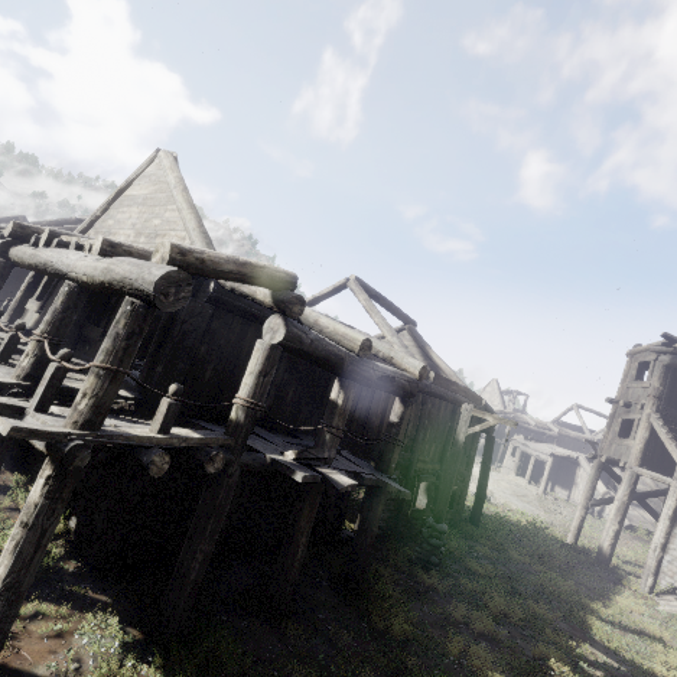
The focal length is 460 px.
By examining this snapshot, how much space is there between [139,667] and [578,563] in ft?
64.0

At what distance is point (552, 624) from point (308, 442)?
8.20m

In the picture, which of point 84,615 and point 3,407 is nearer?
point 3,407

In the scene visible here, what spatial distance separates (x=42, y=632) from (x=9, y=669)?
0.71 m

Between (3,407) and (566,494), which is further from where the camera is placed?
(566,494)

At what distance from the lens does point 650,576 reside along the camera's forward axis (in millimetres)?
18669

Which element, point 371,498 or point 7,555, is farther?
point 371,498

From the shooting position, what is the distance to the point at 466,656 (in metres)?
9.38

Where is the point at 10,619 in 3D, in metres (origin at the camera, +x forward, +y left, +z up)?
(5.20, 3.77, -3.22)

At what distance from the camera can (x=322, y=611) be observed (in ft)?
30.0

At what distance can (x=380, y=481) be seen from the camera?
32.3 ft

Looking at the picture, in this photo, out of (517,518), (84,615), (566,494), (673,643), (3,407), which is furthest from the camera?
(566,494)

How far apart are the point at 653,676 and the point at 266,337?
1200 cm

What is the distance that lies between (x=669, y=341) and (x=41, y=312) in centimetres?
2430

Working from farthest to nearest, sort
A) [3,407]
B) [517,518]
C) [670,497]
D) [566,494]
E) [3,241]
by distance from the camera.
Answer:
[566,494] > [517,518] > [670,497] > [3,241] > [3,407]

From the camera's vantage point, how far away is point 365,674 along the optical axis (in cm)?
754

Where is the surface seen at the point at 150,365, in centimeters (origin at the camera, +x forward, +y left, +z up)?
(905, 378, -54)

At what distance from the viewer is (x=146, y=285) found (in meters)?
5.74

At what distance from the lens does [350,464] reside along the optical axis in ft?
33.2

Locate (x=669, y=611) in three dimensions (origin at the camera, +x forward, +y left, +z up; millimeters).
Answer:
(16996, -11373, -9432)

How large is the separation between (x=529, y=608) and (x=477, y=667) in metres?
5.03

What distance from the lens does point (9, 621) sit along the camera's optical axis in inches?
204

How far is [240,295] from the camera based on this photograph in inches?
339
